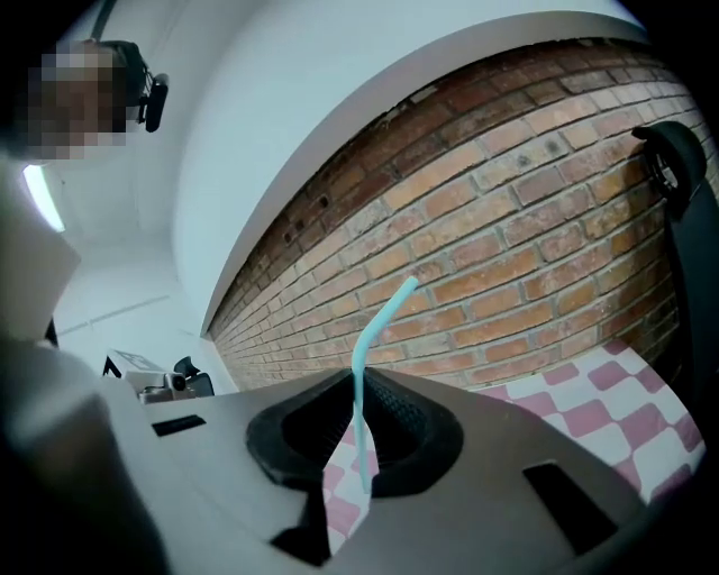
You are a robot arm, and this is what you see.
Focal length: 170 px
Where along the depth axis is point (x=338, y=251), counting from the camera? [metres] 0.463 metres
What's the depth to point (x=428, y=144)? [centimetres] 28.3 centimetres
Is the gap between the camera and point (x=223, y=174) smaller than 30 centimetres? no
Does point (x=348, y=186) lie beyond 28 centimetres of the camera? yes
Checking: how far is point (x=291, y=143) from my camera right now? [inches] 11.1 inches
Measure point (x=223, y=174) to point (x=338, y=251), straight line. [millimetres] 550 millimetres
